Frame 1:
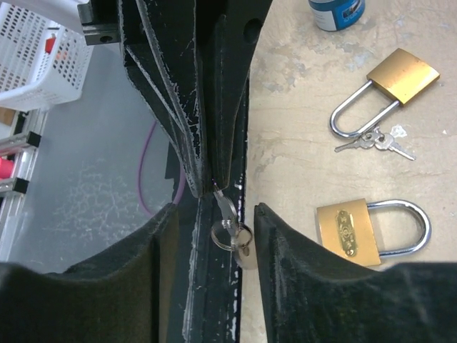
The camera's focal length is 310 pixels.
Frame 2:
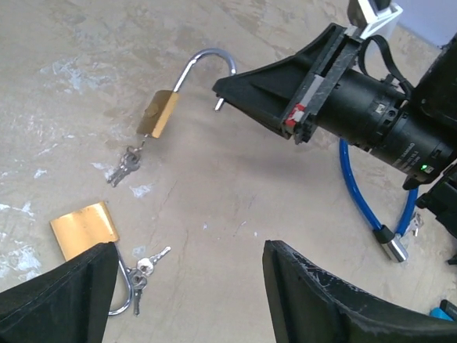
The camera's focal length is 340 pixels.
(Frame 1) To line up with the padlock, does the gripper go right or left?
Right
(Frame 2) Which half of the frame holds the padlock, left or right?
Left
